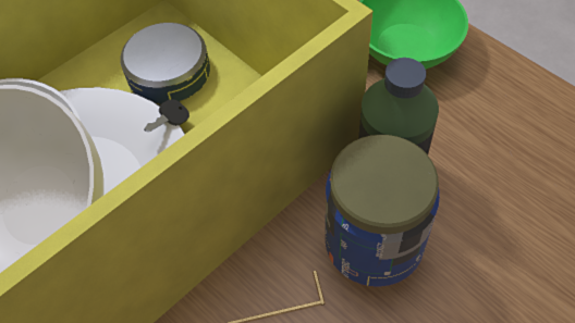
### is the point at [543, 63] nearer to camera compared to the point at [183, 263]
no

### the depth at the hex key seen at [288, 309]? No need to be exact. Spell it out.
five hundred eighteen millimetres

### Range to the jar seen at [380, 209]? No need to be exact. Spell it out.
four hundred forty-five millimetres

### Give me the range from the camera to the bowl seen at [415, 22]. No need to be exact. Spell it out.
six hundred eighty millimetres

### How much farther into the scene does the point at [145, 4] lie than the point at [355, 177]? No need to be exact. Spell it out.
two hundred forty-three millimetres

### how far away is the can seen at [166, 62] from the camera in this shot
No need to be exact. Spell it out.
six hundred twenty-one millimetres

